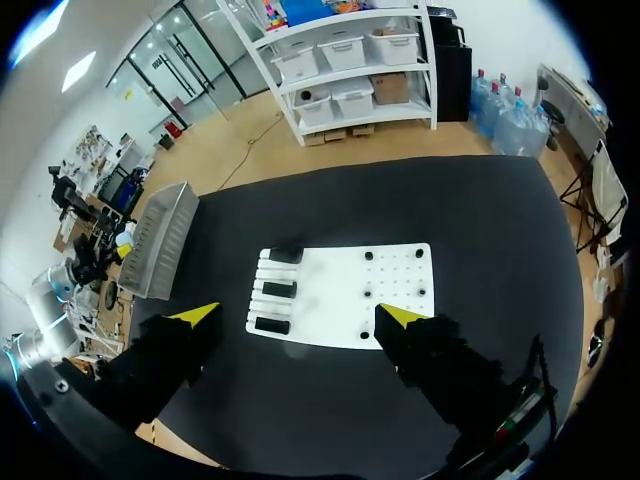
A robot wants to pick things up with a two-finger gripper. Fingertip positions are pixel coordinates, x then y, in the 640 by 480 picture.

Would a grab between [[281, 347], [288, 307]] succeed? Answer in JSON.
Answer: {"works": true}

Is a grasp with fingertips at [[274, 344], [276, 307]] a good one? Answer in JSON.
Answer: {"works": true}

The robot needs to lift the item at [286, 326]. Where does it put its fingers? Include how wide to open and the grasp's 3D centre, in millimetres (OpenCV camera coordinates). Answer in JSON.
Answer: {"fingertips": [[273, 338], [277, 313]], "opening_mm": 42, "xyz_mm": [-50, 147, 309]}

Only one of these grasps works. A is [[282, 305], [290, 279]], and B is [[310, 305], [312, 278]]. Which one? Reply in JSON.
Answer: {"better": "A", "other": "slips"}

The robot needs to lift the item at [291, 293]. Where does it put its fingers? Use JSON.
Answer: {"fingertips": [[283, 304], [287, 280]]}

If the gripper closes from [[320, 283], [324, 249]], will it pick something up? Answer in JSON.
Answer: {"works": false, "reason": "misses"}

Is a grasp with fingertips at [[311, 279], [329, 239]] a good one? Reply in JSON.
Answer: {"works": false, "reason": "misses"}

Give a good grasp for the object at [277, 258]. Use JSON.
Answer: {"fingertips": [[272, 262], [312, 251]]}

